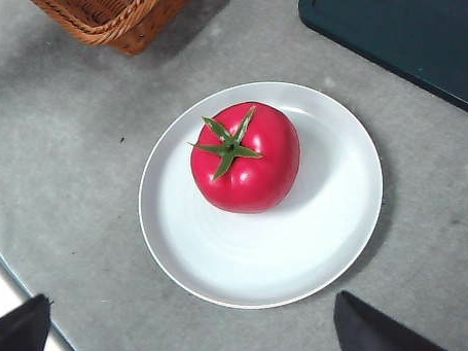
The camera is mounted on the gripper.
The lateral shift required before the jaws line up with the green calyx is 26 mm to the right.
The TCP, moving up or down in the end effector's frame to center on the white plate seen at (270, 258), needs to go 96 mm down.
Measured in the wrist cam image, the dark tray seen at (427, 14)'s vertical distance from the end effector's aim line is 72 mm up.
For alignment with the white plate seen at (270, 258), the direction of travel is right.
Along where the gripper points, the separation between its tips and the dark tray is 303 mm.
